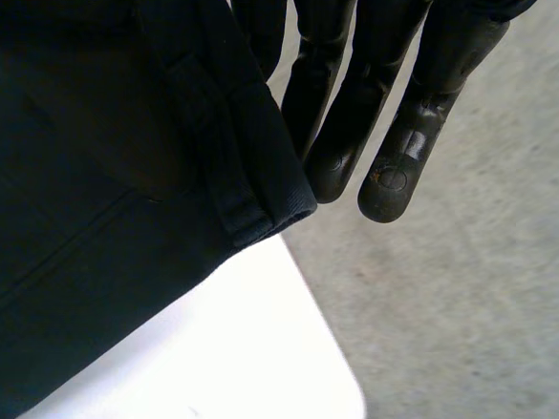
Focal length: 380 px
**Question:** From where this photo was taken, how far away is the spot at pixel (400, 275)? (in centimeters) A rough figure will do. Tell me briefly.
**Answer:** Maybe 68 cm.

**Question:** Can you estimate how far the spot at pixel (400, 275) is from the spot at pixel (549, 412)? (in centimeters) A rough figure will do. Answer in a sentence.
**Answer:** They're about 31 cm apart.

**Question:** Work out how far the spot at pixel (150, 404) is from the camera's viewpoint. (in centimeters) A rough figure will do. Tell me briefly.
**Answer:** Roughly 36 cm from the viewpoint.

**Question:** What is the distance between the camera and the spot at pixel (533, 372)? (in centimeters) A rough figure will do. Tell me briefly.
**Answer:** 61 cm or so.

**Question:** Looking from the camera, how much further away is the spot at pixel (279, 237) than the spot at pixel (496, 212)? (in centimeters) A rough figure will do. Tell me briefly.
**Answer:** 15 cm, approximately.

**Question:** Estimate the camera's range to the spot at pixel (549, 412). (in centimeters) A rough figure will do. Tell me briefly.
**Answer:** 61 cm, roughly.

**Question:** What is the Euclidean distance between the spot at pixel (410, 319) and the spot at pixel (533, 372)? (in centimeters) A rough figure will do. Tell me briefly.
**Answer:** Looks like 20 cm.

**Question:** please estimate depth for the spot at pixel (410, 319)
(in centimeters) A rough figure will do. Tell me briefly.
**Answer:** 68 cm.

